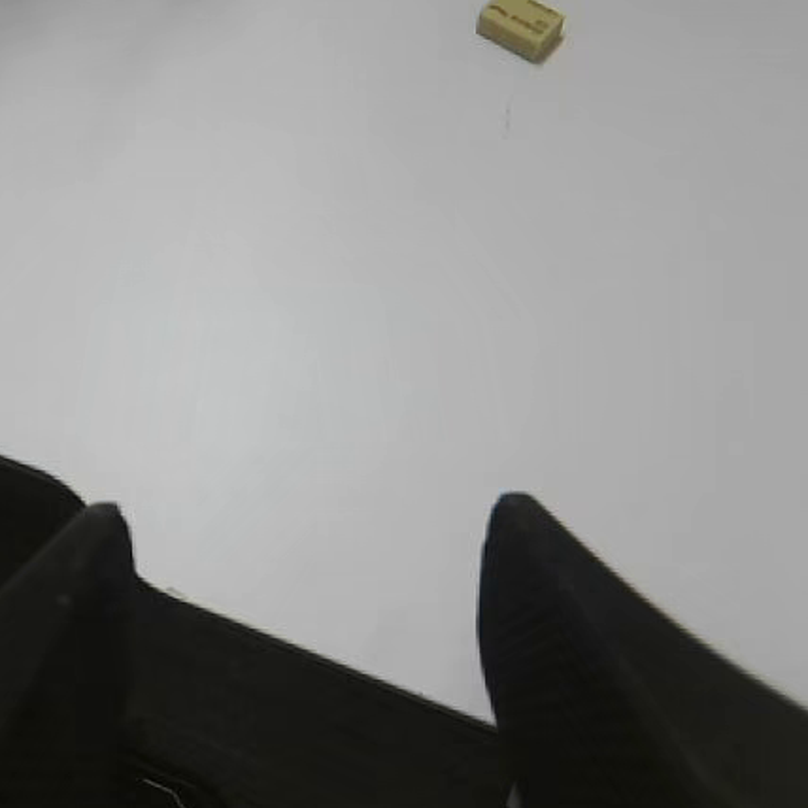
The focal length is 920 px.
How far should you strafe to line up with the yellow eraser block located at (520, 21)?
9.5 cm to the right
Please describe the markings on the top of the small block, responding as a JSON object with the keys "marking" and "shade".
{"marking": "printed characters", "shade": "dark"}
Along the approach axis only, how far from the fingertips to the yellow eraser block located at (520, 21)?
32.2 cm
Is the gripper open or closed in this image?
The gripper is open.
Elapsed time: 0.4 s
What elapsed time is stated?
0.4 s
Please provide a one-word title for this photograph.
Workspace
